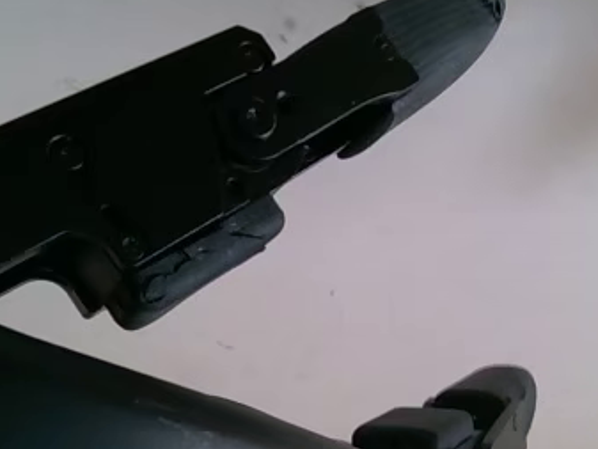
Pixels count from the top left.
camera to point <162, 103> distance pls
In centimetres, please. It's 9.1 centimetres away.
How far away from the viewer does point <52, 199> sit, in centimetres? 8.1 centimetres.
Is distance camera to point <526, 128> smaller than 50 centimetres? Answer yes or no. yes
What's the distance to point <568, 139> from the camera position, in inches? Estimated at 13.8 inches.
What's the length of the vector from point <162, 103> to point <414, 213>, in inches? Just about 12.1 inches.
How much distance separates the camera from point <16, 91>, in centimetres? Approximately 31.8 centimetres.
